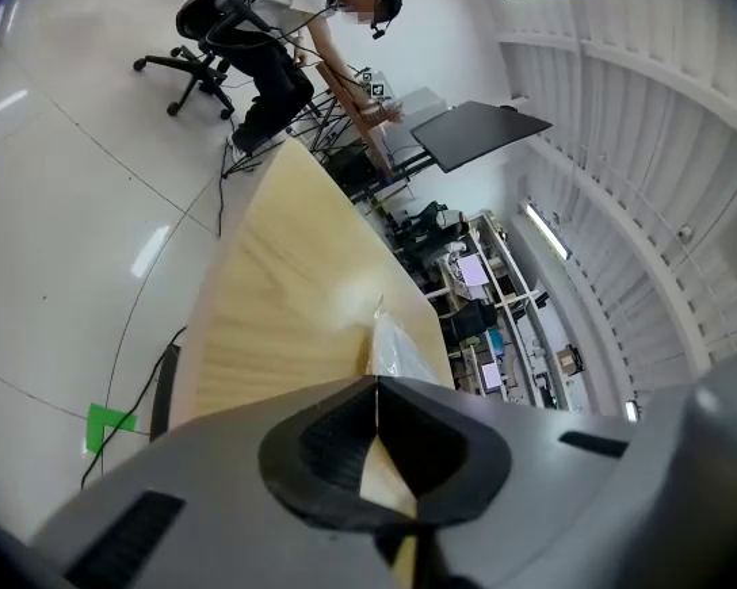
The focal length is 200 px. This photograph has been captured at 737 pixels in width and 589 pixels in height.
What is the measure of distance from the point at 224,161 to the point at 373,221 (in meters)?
2.359

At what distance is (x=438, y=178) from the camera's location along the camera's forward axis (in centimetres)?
294.1

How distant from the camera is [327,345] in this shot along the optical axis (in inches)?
5.47

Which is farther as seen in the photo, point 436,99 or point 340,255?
point 436,99

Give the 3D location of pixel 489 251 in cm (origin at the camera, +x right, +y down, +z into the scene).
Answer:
(265.1, -92.4, 400.9)

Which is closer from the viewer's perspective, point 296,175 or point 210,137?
point 296,175

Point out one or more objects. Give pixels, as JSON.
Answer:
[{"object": "plastic bag", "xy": [393, 341]}]

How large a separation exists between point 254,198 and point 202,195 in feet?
3.520

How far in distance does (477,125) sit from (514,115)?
27.3 centimetres

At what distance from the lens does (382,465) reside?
14.8cm

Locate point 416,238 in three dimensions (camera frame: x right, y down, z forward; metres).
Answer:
(0.633, -0.730, 2.585)

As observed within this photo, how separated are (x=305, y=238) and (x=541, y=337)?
3772 mm

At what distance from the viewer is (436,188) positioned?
3122 mm

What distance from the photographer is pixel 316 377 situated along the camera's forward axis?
12.0cm

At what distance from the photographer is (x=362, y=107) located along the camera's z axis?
738 millimetres

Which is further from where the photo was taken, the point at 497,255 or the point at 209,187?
the point at 497,255

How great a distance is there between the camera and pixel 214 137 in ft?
2.806

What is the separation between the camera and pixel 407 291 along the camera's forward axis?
38.3 centimetres
